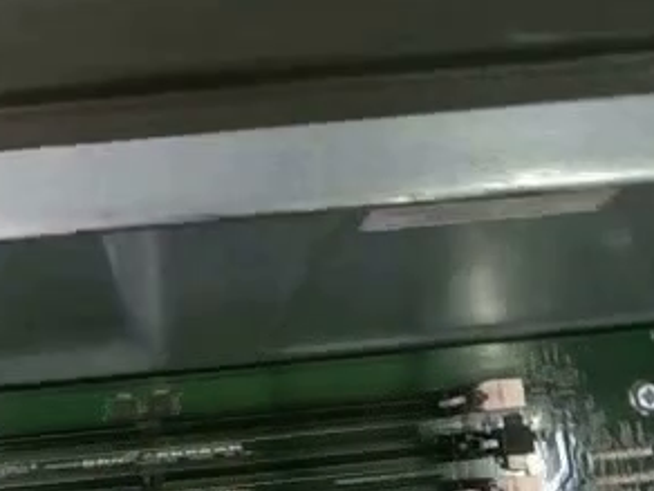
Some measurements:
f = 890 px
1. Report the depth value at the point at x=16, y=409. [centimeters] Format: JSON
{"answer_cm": 20.0}
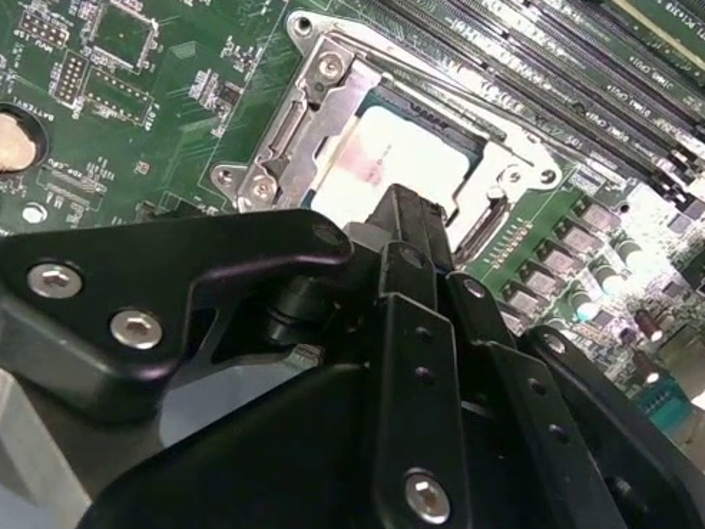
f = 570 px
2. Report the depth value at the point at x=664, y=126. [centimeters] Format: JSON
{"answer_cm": 18.0}
